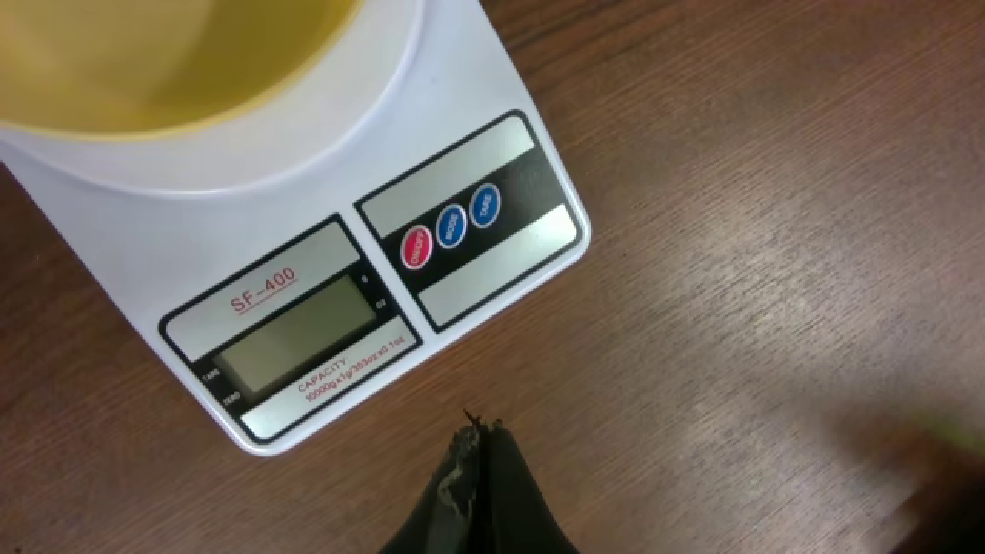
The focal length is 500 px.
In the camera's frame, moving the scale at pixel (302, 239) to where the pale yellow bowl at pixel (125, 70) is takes 3.6 centimeters to the left, 4.3 centimeters up and 3.3 centimeters back.
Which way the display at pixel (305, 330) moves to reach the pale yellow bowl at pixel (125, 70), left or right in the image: left.
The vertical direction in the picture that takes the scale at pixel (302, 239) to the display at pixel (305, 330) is down.
